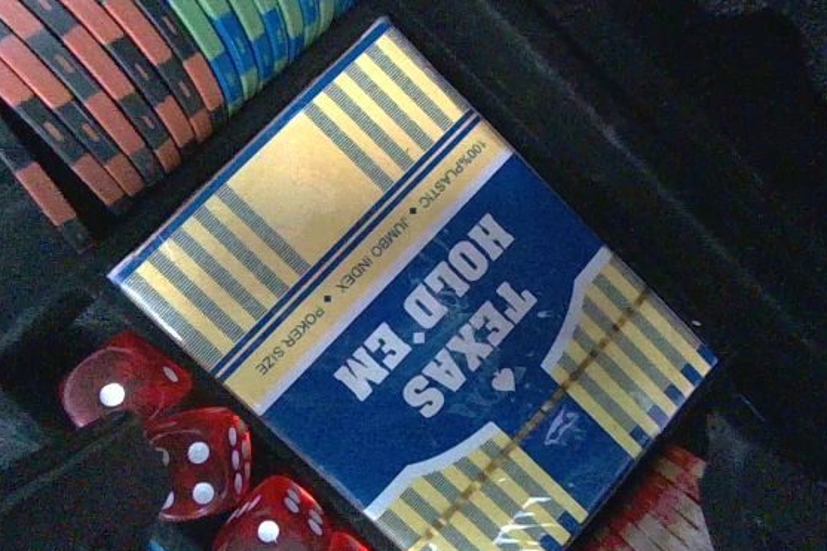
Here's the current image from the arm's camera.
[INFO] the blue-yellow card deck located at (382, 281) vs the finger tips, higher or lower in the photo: higher
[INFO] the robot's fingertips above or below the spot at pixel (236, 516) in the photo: above
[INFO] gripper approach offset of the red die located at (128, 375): 0.8 cm
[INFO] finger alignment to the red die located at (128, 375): left by 5.2 cm / up by 0.7 cm
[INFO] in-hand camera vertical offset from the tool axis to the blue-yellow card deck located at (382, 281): up by 2.1 cm
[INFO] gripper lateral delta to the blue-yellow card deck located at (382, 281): left by 0.8 cm
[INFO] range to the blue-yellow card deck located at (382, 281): 10.1 cm
